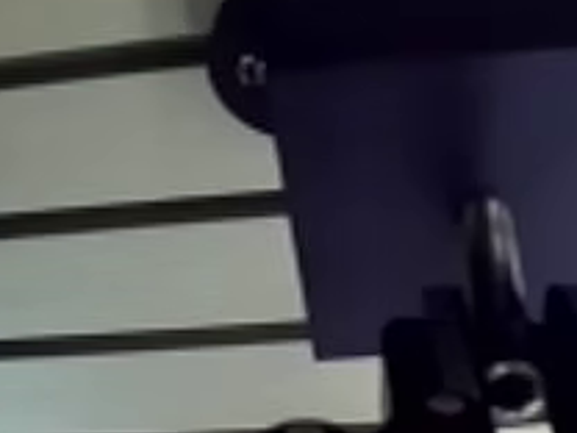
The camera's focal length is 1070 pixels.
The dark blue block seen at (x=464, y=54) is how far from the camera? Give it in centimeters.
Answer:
18.0 centimetres.
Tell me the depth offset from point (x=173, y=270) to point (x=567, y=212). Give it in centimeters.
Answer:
-11.0 centimetres.
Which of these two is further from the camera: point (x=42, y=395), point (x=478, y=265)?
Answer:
Point (x=42, y=395).
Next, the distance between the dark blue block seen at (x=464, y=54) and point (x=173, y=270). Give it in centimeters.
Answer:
15.1 centimetres.
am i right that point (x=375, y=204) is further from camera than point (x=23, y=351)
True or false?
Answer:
False.
